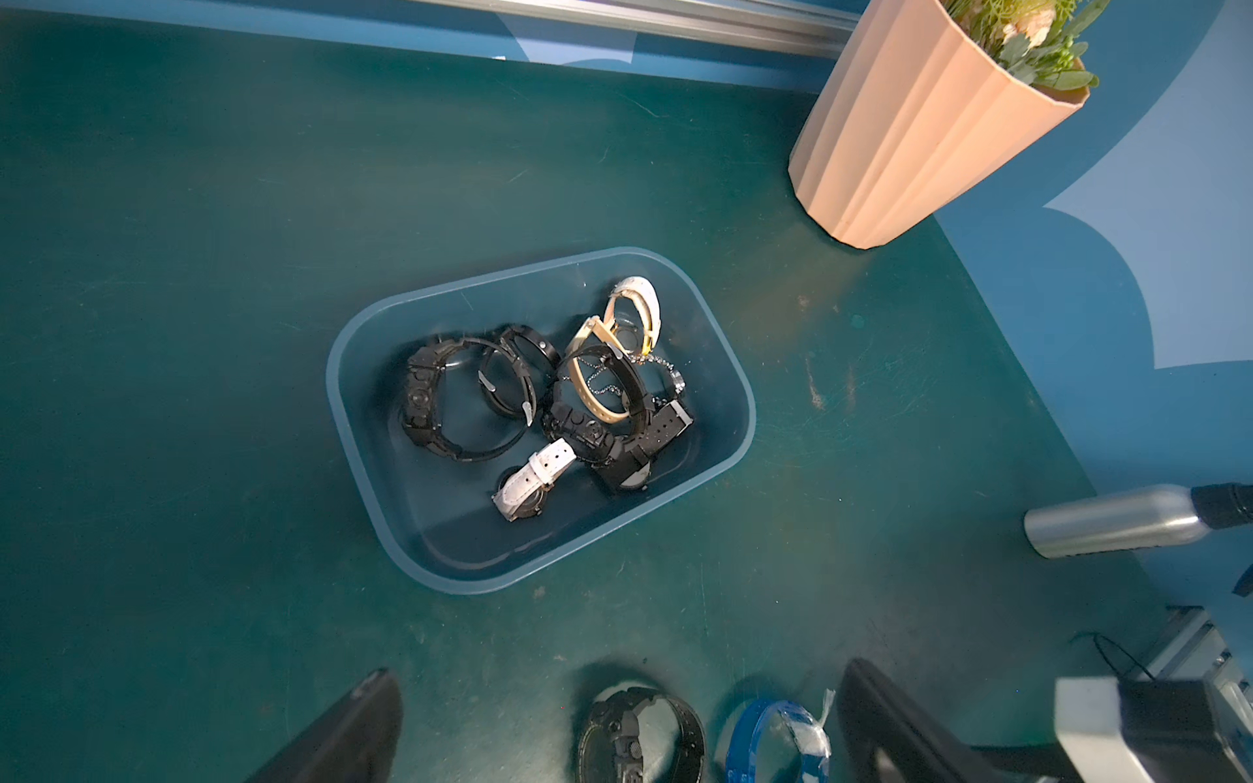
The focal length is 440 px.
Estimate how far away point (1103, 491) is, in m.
0.495
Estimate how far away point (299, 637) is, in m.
0.231
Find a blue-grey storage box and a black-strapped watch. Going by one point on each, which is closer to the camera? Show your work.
Blue-grey storage box: at (441, 528), depth ≈ 26.7 cm
Black-strapped watch: at (615, 713), depth ≈ 24.1 cm
Comparison: 24.1 < 26.7
Answer: black-strapped watch
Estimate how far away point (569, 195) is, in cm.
38.5
